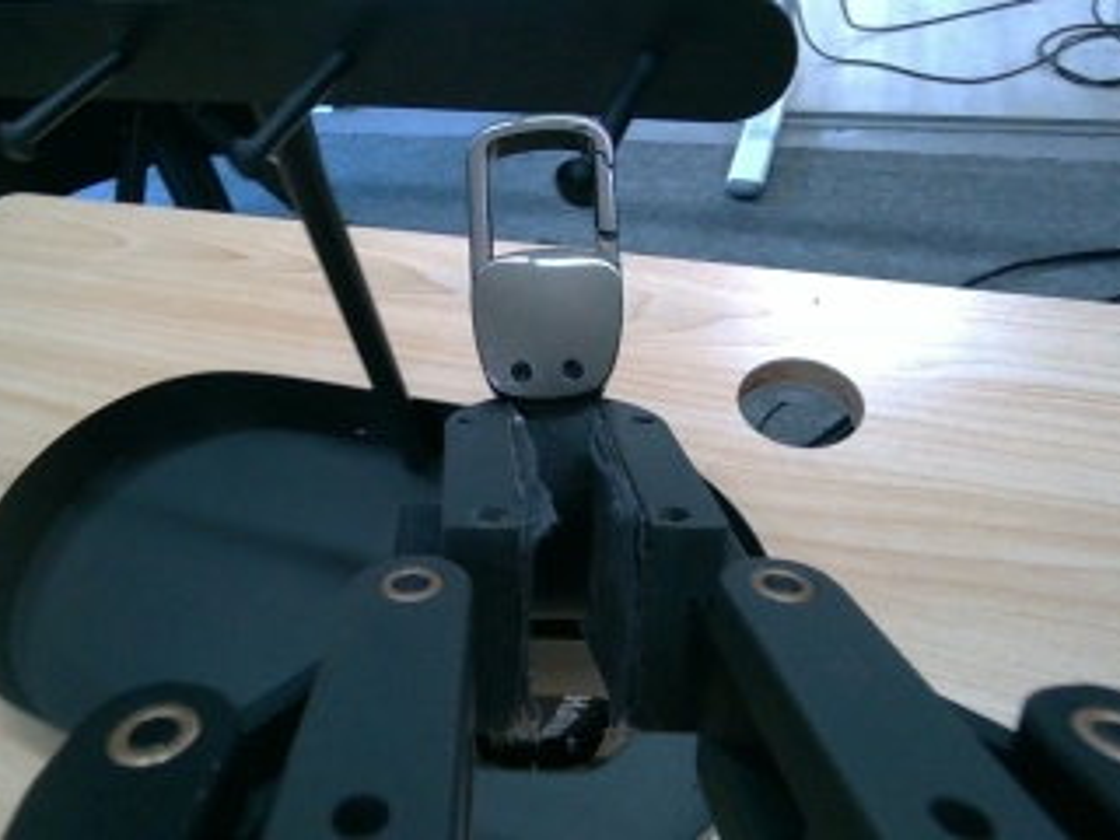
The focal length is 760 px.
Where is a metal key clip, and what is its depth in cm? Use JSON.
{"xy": [544, 288], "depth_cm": 11.4}
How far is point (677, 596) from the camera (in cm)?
7.9
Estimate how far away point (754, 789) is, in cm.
6.8
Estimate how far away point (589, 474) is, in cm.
10.0
